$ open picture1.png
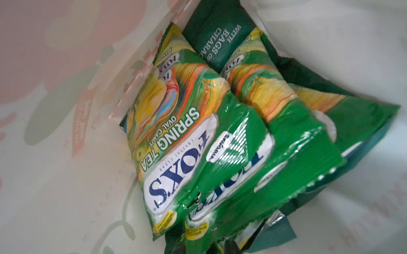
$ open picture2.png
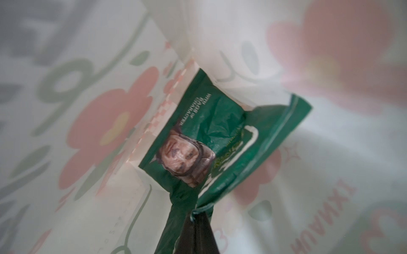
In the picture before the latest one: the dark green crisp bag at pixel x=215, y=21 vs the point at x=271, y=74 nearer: point at x=271, y=74
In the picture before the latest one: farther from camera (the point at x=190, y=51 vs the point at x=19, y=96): point at x=190, y=51
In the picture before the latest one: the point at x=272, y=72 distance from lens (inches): 5
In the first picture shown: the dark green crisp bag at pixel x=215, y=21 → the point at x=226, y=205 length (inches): 7
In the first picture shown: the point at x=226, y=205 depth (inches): 5
